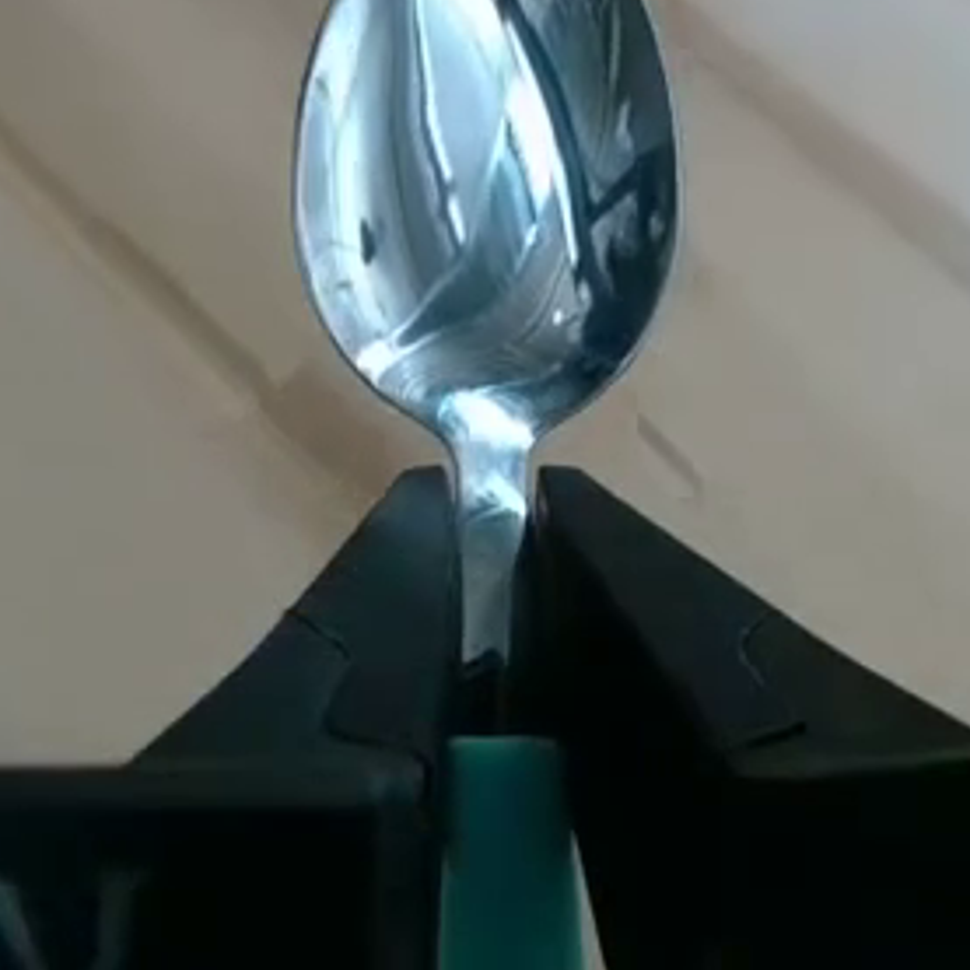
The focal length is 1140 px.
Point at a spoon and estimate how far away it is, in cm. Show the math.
Location: (488, 131)
Endpoints: (299, 257), (670, 257)
Size in pixels = 670 − 299 = 371 px
Actual size ≈ 3.6 cm
Depth = focal length × actual size ÷ size in pixels = 1140 × 3.6 ÷ 371 = 11.1 cm
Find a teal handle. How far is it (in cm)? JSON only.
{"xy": [495, 873], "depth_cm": 8.1}
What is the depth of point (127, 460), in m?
0.187
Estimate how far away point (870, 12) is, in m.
0.229
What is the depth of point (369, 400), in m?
0.192
